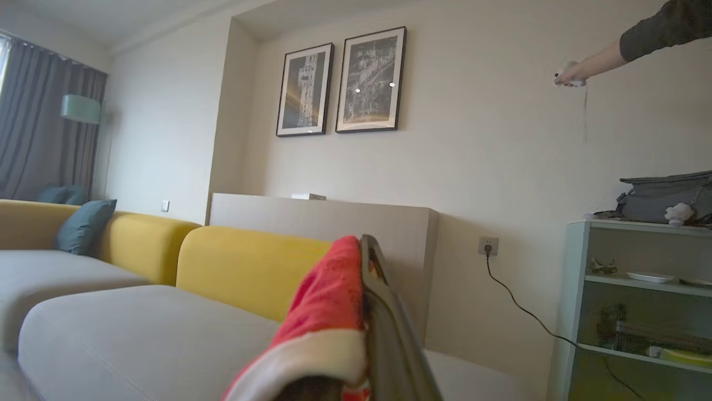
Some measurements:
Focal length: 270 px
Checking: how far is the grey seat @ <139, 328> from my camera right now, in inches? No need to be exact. It's roughly 32 in from the lens.
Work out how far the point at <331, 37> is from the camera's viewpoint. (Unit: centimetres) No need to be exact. Somewhere near 170 cm.
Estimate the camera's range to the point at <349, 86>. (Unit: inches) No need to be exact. Its depth is about 63 in.
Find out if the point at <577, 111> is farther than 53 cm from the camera yep
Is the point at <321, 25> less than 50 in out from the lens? nope
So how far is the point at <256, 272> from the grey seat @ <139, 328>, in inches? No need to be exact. The distance is about 15 in.
